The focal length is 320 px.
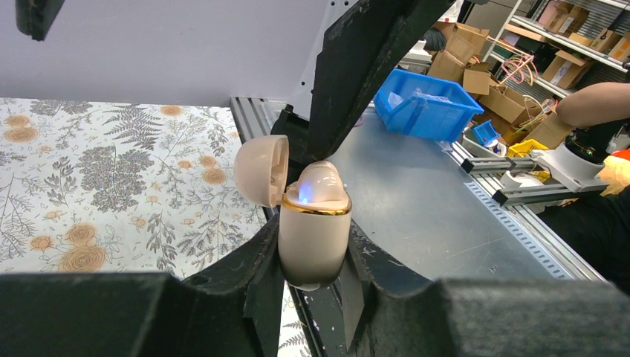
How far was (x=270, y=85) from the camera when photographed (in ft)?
2.557

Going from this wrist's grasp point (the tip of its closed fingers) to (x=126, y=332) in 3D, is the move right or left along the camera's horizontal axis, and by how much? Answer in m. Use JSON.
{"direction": "left", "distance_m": 0.016}

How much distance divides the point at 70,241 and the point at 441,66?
3258mm

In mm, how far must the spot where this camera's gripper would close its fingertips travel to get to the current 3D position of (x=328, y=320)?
295

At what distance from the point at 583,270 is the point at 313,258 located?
74.4 cm

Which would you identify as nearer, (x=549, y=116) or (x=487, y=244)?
(x=487, y=244)

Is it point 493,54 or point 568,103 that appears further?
point 493,54

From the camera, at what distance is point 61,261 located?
0.369 m

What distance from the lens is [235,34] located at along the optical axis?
0.670 meters

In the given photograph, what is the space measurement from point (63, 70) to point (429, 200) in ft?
2.445

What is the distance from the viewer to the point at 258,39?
0.696 m

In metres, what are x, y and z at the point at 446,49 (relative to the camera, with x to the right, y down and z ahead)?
(1.261, -1.280, 3.070)

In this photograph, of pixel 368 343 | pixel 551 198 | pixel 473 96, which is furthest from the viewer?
pixel 473 96

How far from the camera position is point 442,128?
83.3cm

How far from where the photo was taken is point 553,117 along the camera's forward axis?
9.288 ft

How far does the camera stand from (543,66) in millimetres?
3529

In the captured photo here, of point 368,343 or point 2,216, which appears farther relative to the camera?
point 2,216

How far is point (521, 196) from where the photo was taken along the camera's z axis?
0.713 metres

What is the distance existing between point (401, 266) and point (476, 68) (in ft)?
11.639

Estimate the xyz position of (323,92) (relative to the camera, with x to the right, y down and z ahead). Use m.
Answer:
(0.003, -0.037, 0.134)

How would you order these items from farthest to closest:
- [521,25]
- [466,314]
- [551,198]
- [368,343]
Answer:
[521,25]
[551,198]
[368,343]
[466,314]

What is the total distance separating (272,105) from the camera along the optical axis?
76.8 centimetres

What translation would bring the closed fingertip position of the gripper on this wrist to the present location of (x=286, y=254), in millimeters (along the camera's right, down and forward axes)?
(-7, 3, -54)

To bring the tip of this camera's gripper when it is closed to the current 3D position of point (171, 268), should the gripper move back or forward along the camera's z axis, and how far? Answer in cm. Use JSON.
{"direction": "forward", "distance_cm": 24.9}

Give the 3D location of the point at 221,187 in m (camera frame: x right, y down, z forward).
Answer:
(-0.156, 0.009, 0.527)

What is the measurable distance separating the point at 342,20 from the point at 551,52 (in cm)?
437.4
